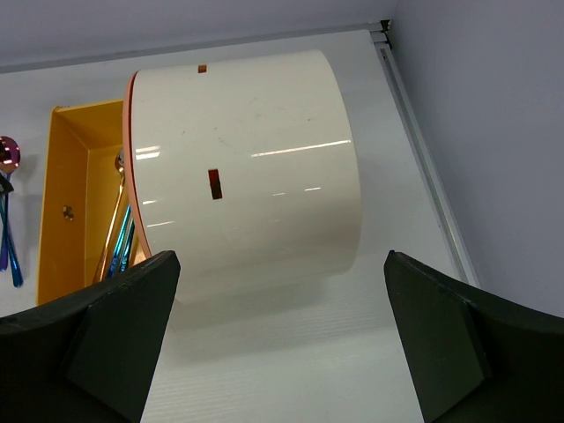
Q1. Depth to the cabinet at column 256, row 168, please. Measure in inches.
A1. 9.9

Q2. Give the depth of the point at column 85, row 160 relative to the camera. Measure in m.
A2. 0.416

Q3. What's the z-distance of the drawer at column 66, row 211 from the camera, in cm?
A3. 35.3

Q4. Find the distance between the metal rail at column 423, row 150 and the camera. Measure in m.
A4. 0.549

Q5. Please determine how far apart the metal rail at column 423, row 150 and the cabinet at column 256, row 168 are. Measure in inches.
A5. 15.4

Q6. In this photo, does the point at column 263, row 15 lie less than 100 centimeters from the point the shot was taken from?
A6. yep

